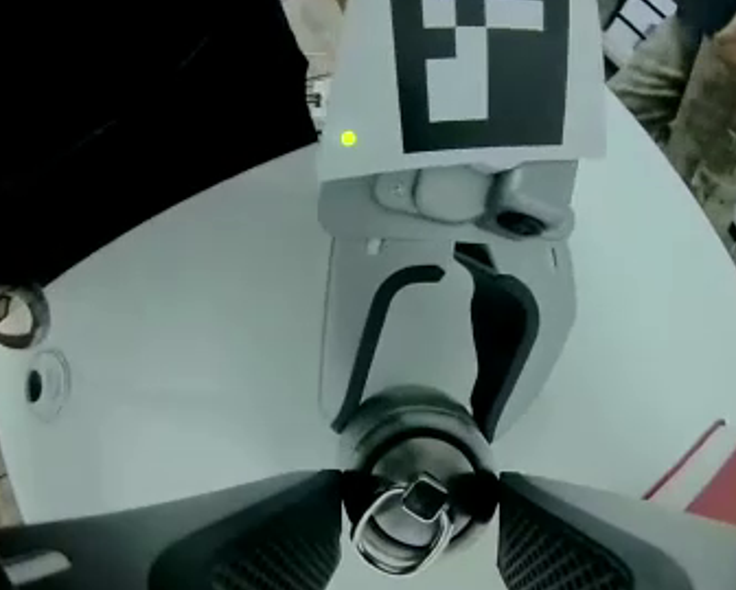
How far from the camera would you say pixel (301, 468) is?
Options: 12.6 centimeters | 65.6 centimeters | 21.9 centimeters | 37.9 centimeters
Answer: 21.9 centimeters
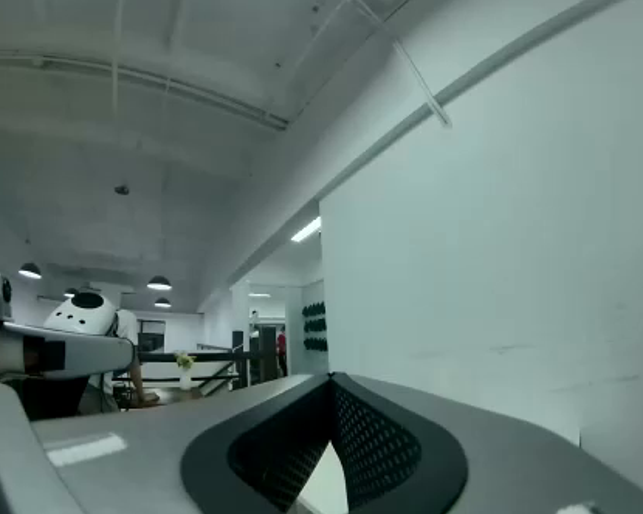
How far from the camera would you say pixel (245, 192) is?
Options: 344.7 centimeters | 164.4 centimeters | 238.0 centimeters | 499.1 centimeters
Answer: 344.7 centimeters
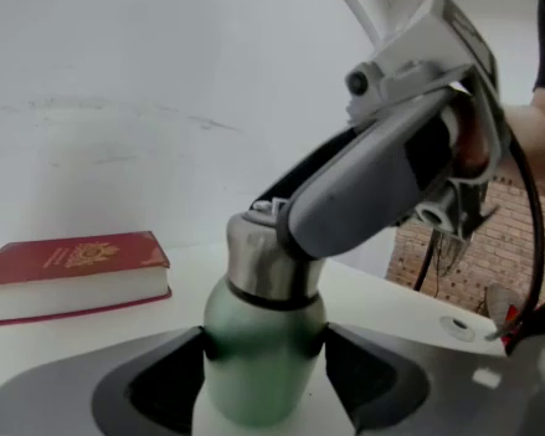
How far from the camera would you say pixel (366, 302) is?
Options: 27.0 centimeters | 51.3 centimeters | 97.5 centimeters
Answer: 27.0 centimeters
